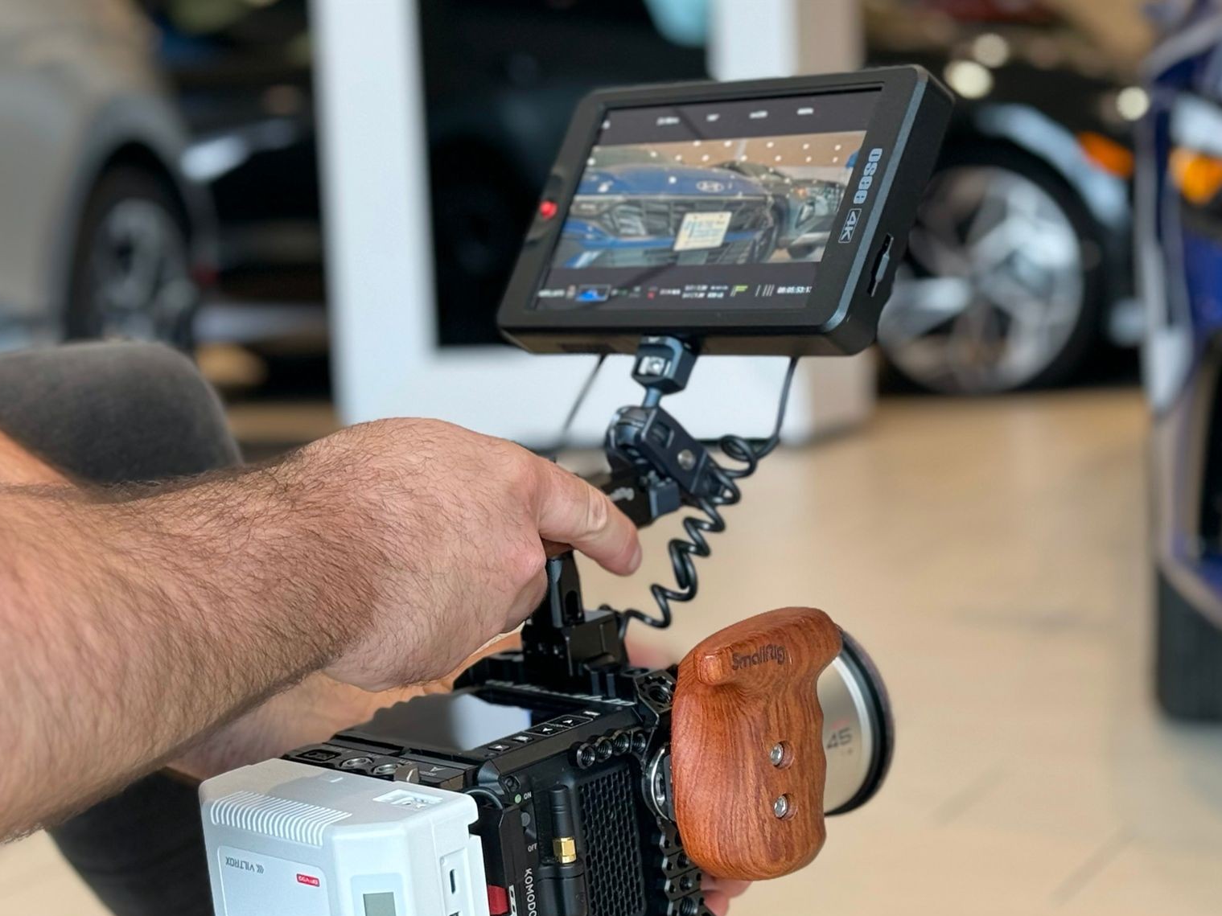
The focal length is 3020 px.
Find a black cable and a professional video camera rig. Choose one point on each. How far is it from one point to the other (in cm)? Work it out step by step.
Black cable: at (711, 511), depth: about 114.4 cm
Professional video camera rig: at (557, 733), depth: about 101.3 cm
Gap in the image plane: about 9.5 cm
Depth gap = 114.4 - 101.3 = 13.1 cm
Straight-line distance = sqrt(gap in the image plane^2 + depth gap^2) = sqrt(9.5^2 + 13.1^2) = 16.2 cm
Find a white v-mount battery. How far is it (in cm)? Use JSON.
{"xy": [347, 893], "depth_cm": 93.9}
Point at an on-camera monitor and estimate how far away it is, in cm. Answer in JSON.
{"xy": [709, 206], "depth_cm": 114.8}
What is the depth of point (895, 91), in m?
1.096
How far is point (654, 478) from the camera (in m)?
1.128
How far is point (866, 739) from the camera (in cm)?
112.5
